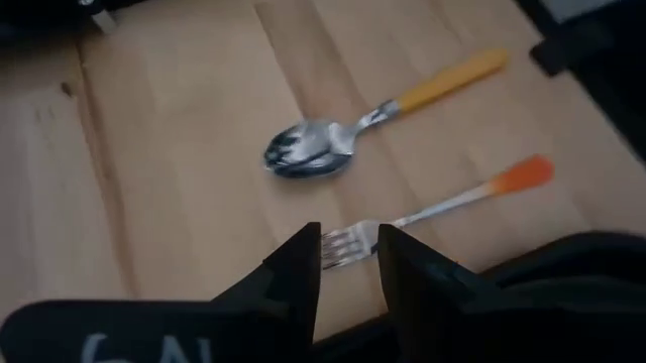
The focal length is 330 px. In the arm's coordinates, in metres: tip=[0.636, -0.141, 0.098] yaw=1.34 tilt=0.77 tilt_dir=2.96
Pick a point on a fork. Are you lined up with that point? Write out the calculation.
Fork: pixel (348, 245)
Where the gripper would land if lowered vertically: (351, 280)
Error right in the picture ≈ -0.002 m
Error up in the picture ≈ 0.020 m
Picture right, in the arm's axes = (cos(yaw), sin(yaw)) = (cos(1.34), sin(1.34)) = (0.229, 0.973)
Picture up, in the arm's axes = (-sin(yaw), cos(yaw)) = (-0.973, 0.229)
Move = error right · picture right + error up · picture up = -0.002 · (0.229, 0.973) + 0.020 · (-0.973, 0.229) = (-0.020, 0.003) m
Target = tip + move = (0.636, -0.141) + (-0.020, 0.003) = (0.616, -0.138) m
Length of the move = √((-0.020)² + 0.003²) = 0.02022 m
Lined up (within 0.02 m)? 0.02022 ≥ 0.02, so no
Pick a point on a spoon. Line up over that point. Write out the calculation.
Spoon: pixel (310, 150)
Where the gripper would land if lowered vertically: (351, 280)
Error right in the picture ≈ -0.023 m
Error up in the picture ≈ 0.073 m
Picture right, in the arm's axes = (cos(yaw), sin(yaw)) = (cos(1.34), sin(1.34)) = (0.229, 0.973)
Picture up, in the arm's axes = (-sin(yaw), cos(yaw)) = (-0.973, 0.229)
Move = error right · picture right + error up · picture up = -0.023 · (0.229, 0.973) + 0.073 · (-0.973, 0.229) = (-0.076, -0.006) m
Target = tip + move = (0.636, -0.141) + (-0.076, -0.006) = (0.560, -0.147) m
Length of the move = √((-0.076)² + (-0.006)²) = 0.076 m
Already lined up (within 0.02 m)? 0.076 ≥ 0.02, so no
